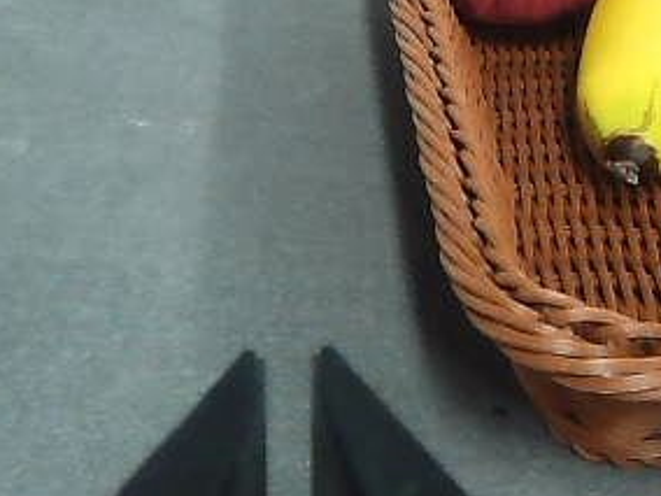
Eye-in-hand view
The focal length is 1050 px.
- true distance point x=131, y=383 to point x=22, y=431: 2.9 centimeters
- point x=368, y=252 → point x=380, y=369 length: 4.7 centimeters
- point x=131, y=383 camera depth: 27.3 centimeters
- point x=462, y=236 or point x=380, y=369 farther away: point x=380, y=369
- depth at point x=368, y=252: 31.9 centimeters
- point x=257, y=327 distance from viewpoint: 29.1 centimeters
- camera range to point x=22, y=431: 25.8 centimeters
